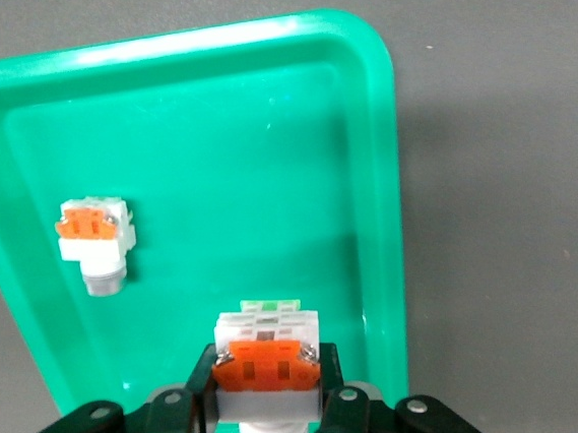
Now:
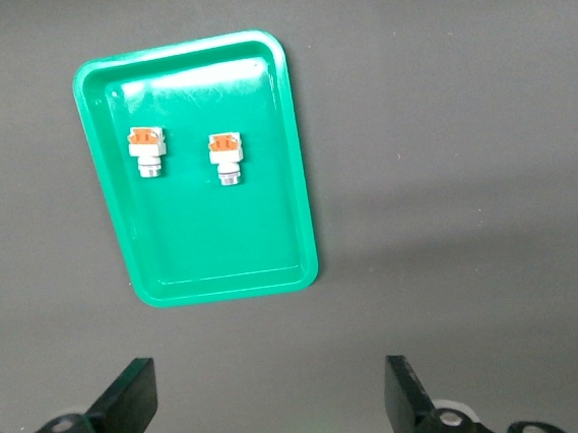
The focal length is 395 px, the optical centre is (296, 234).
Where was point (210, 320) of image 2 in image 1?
out of view
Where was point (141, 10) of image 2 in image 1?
out of view
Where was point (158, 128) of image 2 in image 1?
[119, 203]
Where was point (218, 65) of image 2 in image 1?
[240, 80]
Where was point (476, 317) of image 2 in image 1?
out of view
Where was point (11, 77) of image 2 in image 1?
out of view
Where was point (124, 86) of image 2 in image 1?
[45, 118]
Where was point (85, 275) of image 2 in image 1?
[1, 429]
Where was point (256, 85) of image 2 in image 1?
[315, 122]
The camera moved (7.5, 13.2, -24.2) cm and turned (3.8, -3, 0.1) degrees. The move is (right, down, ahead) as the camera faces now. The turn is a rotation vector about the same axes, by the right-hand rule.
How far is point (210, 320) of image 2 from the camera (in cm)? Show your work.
Match in image 1: out of view, so can't triangulate
Depth: about 59.8 cm
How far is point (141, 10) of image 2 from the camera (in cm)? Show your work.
Match in image 1: out of view, so can't triangulate
Depth: about 47.3 cm
